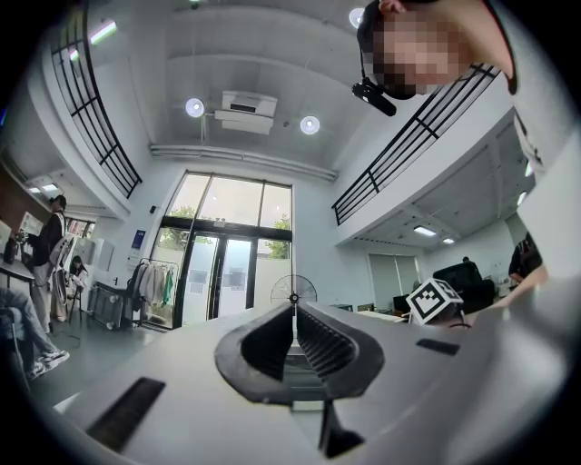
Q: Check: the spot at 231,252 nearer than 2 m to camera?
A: no
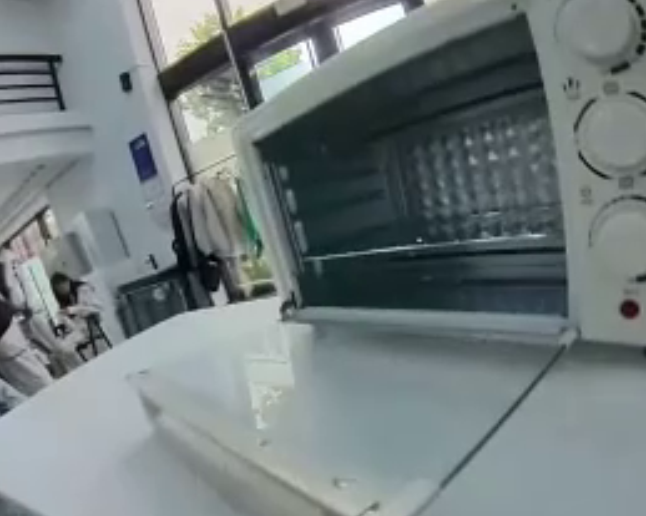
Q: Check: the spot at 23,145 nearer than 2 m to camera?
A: no
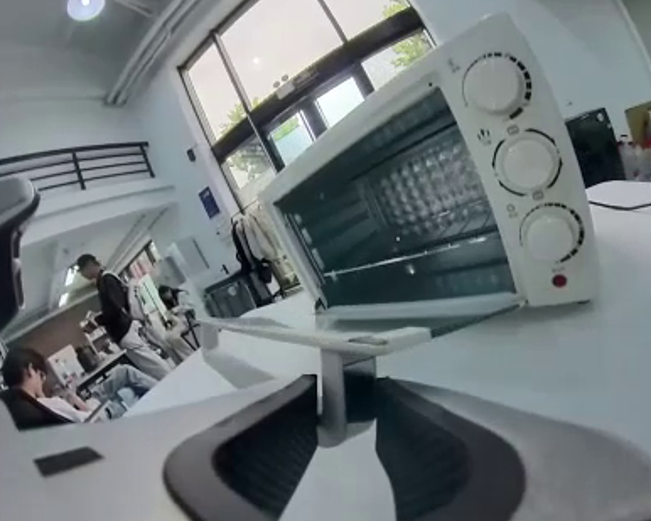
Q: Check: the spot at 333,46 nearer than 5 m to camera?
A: yes
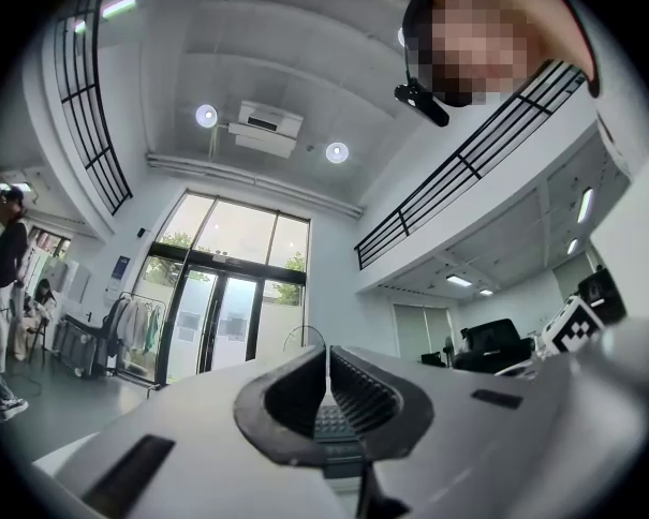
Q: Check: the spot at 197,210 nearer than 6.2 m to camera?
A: yes
